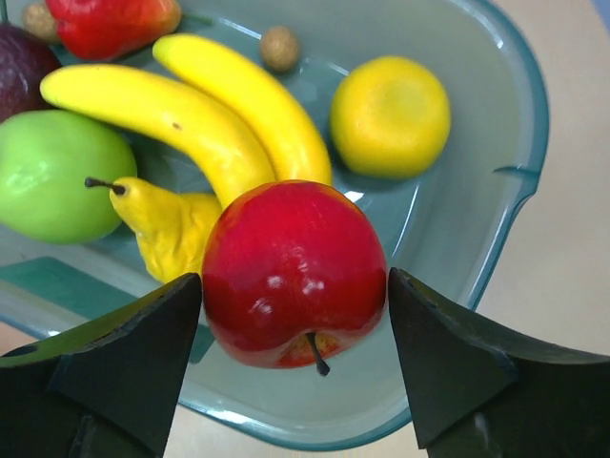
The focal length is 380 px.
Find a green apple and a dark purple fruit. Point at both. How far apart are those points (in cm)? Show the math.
Green apple: at (51, 148), depth ≈ 20.2 cm
Dark purple fruit: at (26, 57), depth ≈ 23.0 cm
Difference across the image ≈ 7.2 cm
Depth difference = 23.0 − 20.2 = 2.8 cm
Total distance = √(difference across the image² + depth difference²) = √(7.2² + 2.8²) = 7.7 cm
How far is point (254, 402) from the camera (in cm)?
19.1
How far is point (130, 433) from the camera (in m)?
0.089
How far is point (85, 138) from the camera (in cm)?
20.6
